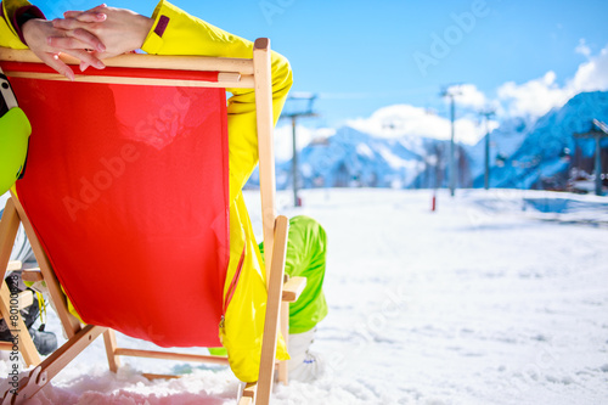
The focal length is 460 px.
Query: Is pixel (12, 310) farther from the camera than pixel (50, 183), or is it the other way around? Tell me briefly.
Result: Pixel (12, 310), it's more distant.
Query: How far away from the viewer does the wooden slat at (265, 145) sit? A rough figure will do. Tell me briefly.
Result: I'd say 92 cm.
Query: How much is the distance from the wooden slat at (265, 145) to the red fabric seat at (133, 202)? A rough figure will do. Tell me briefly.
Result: Around 33 cm.
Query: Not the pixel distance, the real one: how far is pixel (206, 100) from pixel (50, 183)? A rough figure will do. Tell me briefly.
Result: Looks like 44 cm.
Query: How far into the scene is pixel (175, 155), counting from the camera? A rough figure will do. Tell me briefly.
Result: About 96 cm.
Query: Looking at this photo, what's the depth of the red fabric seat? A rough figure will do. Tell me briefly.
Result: I'd estimate 101 cm.
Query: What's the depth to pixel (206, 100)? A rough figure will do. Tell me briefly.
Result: Estimated at 91 cm.
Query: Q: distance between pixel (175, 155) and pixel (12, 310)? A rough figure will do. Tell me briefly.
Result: They're about 82 cm apart.
